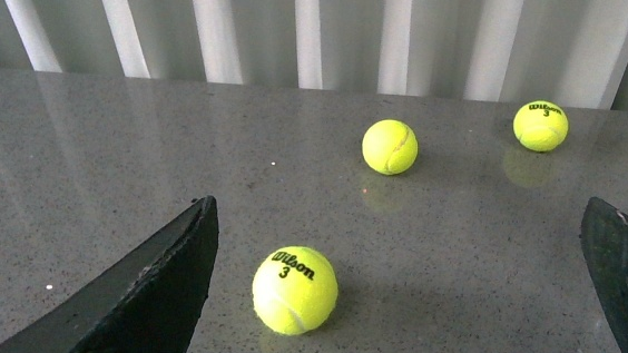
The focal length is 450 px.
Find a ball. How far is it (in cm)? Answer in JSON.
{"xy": [295, 288], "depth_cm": 33.1}
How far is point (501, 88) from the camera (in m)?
0.706
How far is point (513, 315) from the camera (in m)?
0.386
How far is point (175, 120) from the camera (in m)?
0.627
